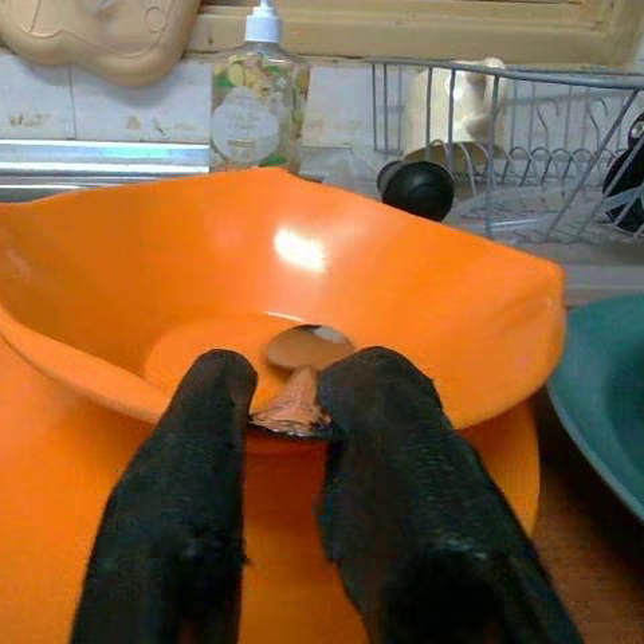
(1) The label at <244, 128> width? Answer in m. Leave out the unit.
Solution: 0.058
(2) In this picture, how far from the camera is the label at <244, 128>? Answer in m. Leave out the unit.
Solution: 0.439
